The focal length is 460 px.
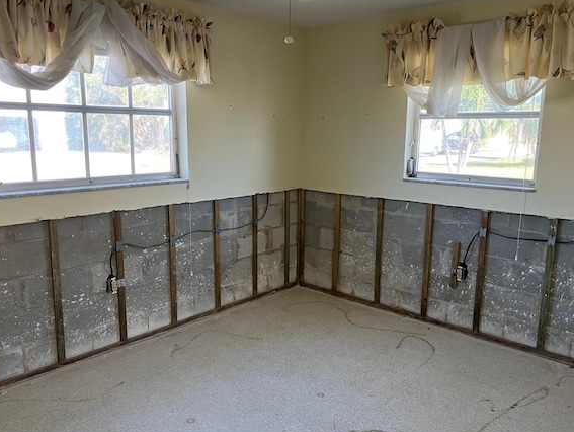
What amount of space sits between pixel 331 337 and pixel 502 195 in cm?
166

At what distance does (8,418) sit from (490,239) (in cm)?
336

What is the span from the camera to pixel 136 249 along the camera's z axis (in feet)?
11.2

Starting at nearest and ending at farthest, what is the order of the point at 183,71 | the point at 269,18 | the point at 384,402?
the point at 384,402, the point at 183,71, the point at 269,18

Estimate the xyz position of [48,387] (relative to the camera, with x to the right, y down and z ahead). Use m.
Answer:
(-1.48, 1.06, 2.85)

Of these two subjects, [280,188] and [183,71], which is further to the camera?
[280,188]

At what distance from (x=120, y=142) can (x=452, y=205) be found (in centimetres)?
254

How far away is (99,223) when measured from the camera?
3.17 m

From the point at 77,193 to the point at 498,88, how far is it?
2.91m

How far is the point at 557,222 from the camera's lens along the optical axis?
321cm

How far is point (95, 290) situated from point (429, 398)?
230 centimetres

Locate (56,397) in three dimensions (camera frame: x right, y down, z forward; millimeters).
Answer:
(-1378, 1079, 2753)

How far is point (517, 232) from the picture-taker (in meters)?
3.39

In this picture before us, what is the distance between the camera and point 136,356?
10.7 ft

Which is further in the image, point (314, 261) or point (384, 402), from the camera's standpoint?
point (314, 261)

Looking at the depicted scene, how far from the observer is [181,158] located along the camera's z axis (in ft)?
11.9

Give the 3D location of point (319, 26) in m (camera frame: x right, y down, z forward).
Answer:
(0.29, -1.72, 4.24)

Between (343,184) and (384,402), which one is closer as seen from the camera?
(384,402)

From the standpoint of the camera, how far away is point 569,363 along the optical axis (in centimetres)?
322

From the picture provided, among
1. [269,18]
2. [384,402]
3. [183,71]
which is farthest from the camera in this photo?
[269,18]

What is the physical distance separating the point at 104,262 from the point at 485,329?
2.89 metres

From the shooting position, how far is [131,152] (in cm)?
336

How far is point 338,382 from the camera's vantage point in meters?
2.96
